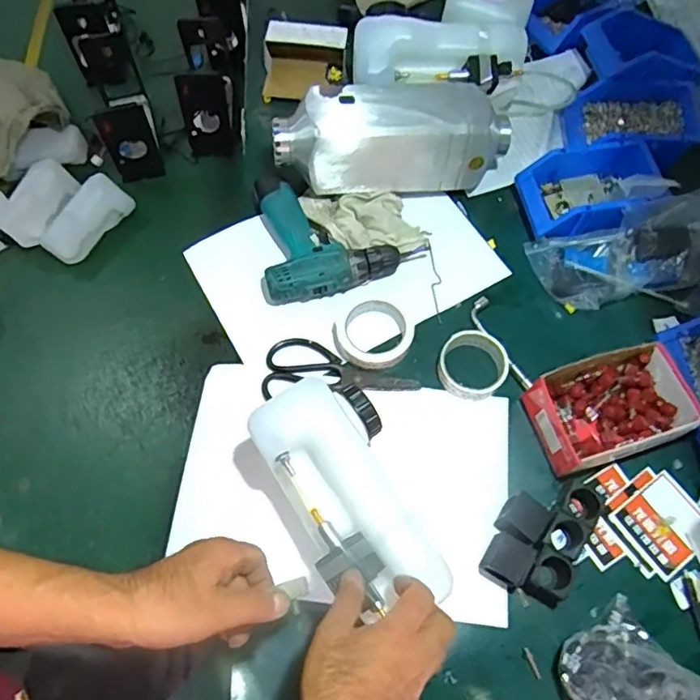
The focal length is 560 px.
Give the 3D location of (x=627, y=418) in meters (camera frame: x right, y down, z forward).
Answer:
(0.341, 0.084, 0.691)

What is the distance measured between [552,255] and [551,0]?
493 mm

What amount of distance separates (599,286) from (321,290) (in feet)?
1.250

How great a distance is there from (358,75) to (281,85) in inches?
6.65

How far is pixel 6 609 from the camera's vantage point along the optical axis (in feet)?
1.154

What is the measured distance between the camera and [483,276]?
81.5 cm

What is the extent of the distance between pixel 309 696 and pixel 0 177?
1733mm

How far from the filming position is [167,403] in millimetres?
1469

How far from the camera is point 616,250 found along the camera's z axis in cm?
80.9

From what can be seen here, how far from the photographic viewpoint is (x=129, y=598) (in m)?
0.392

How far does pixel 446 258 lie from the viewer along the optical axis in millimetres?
829

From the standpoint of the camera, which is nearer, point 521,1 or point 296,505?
point 296,505

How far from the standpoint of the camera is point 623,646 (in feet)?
1.842

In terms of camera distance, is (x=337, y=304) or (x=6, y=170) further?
(x=6, y=170)

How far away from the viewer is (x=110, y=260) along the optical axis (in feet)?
5.429

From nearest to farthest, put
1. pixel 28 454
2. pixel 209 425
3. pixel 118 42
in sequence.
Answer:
pixel 209 425
pixel 28 454
pixel 118 42

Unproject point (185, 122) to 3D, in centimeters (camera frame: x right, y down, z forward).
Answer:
(-53.9, -74.7, 184.9)

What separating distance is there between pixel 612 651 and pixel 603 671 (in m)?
0.021

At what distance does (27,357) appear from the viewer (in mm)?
1522

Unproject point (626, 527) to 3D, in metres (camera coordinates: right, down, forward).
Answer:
(0.329, 0.210, 0.669)

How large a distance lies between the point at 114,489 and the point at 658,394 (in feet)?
4.011

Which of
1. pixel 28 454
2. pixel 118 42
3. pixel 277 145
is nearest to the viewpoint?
pixel 277 145

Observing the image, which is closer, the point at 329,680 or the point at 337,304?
the point at 329,680
